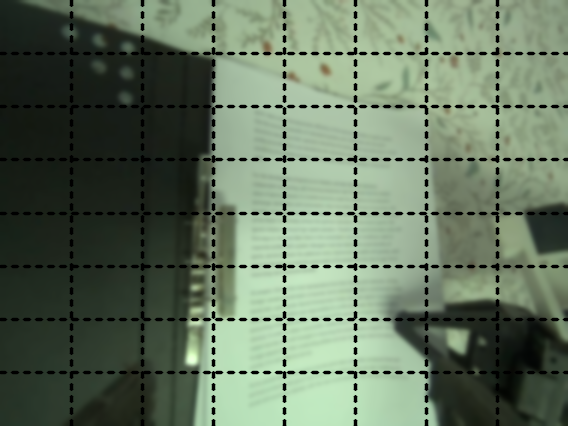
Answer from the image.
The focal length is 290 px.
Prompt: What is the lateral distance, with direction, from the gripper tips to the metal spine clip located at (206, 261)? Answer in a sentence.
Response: Relative to the jaws, the side-to-side position of the metal spine clip located at (206, 261) is 0.060 meters to the left.

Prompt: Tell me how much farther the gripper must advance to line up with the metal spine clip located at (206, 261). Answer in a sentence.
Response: The remaining forward travel before the fingers are even with the metal spine clip located at (206, 261) is 0.098 meters.

